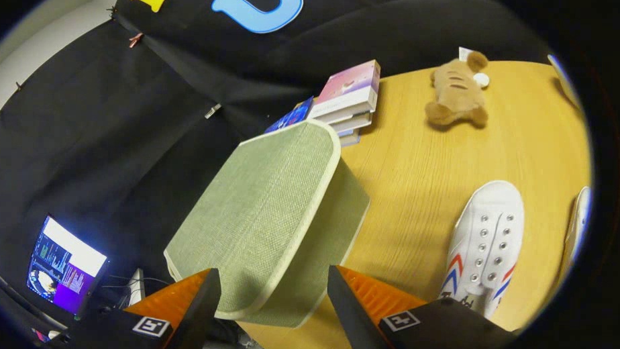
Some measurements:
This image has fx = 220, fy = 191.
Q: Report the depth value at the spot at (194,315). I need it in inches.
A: about 2.8 inches
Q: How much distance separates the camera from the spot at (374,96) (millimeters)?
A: about 414 millimeters
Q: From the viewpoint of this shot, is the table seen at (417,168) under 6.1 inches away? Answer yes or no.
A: no
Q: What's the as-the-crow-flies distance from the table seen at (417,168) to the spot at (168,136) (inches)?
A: about 38.9 inches
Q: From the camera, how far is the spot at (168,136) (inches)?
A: about 33.5 inches
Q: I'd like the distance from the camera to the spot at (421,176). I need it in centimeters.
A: about 31.9 centimeters
